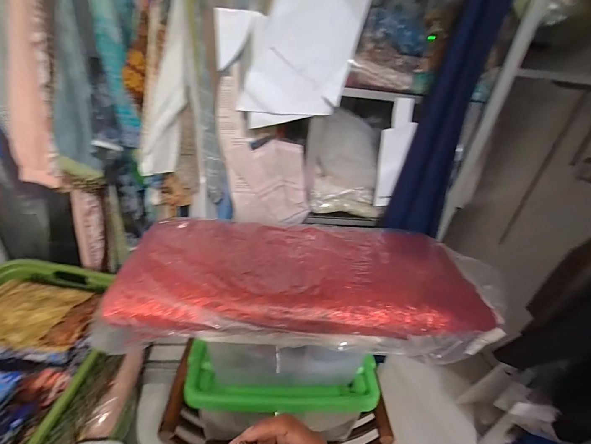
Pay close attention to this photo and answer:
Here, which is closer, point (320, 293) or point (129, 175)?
point (320, 293)

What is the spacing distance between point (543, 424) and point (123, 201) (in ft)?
4.63

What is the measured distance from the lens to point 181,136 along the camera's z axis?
83.0 cm

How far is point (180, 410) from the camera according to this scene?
0.82 meters

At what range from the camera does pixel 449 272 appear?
71.7 centimetres

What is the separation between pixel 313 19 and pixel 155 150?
529mm

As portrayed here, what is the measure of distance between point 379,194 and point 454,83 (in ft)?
1.15

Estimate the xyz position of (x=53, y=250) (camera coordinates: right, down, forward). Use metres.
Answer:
(-0.809, 0.096, 0.982)

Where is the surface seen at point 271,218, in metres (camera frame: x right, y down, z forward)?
(-0.076, -0.010, 0.929)

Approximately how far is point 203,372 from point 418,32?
42.43 inches

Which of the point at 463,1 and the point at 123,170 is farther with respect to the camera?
the point at 123,170

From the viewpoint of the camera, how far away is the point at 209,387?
2.535ft

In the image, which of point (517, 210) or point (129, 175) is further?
point (517, 210)

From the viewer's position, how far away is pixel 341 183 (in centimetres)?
96.1

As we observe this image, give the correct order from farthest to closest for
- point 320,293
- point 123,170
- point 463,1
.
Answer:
point 123,170 → point 463,1 → point 320,293

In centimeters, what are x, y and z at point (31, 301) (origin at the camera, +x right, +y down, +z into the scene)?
(-66.7, 20.0, 74.4)

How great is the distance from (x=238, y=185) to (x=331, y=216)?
1.138 feet

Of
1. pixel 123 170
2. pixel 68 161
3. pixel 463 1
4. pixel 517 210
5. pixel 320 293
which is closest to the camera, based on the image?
pixel 320 293

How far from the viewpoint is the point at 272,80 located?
723 mm

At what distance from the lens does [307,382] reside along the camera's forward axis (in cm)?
80.6

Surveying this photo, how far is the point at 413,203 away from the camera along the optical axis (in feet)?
3.04

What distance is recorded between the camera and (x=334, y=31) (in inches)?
26.37

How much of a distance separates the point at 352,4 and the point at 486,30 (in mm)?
327
